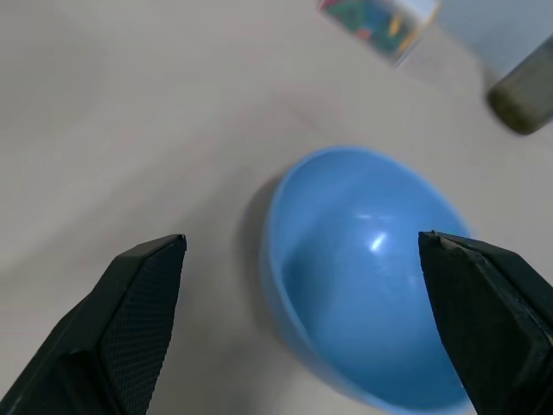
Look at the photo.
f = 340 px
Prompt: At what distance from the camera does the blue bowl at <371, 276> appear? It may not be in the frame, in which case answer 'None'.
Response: 8.8 in

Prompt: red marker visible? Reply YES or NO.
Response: NO

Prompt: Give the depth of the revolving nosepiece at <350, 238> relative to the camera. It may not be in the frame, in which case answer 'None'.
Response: None

